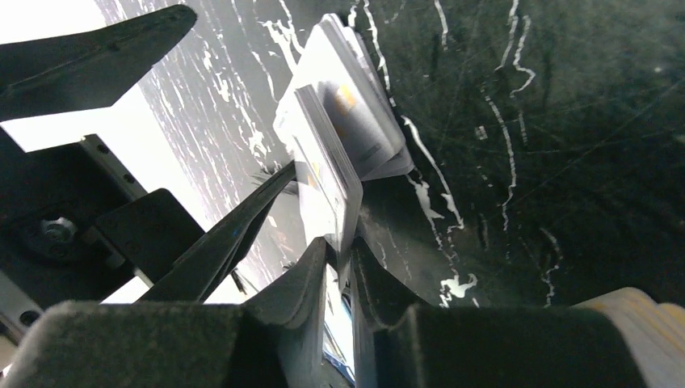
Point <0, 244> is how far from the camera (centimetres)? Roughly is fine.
approx. 13 centimetres
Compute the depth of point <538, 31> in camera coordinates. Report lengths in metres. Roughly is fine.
approx. 0.08 metres
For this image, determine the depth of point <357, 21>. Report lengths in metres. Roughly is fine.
approx. 0.12 metres
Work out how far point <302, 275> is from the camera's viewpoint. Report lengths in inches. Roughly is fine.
approx. 4 inches
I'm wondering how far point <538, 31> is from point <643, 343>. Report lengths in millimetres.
approx. 80 millimetres
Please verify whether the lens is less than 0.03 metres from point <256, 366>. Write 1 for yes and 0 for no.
0
